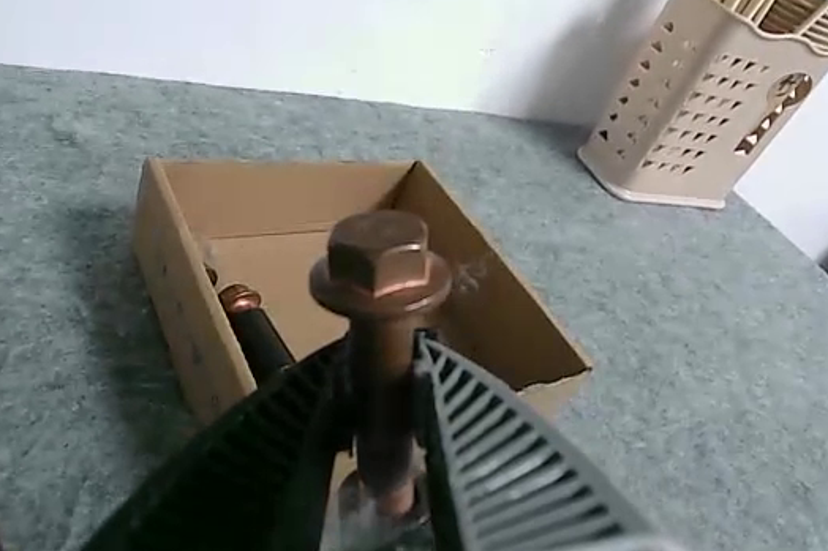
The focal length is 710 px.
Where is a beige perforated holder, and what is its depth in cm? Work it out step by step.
Position in the image: (708, 93)
Edges: (651, 201), (754, 27)
Size in pixels = √((754 - 651)² + (201 - 27)²) = 202 px
True size ≈ 15.8 cm
Distance = focal length × true size / size in pixels = 710 × 15.8 / 202 = 55.5 cm
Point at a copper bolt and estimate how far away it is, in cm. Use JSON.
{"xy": [380, 272], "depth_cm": 10.6}
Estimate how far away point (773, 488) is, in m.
0.377
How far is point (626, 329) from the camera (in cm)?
44.2
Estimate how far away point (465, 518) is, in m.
0.088
